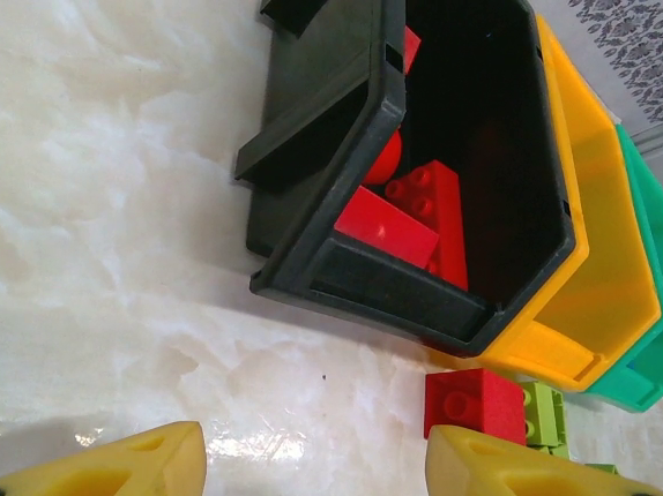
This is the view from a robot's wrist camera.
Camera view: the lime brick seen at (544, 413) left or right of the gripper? right
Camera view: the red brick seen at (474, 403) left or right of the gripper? right
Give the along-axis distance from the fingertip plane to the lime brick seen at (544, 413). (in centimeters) 11.4 centimeters
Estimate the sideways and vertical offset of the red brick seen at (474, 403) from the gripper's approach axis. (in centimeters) 7.2 centimeters to the right, 6.9 centimeters down
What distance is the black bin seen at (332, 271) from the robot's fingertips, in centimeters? 6.6 centimeters
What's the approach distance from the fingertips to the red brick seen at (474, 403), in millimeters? 92 millimeters
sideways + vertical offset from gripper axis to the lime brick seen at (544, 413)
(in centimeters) 12.1 centimeters to the right, 9.5 centimeters down
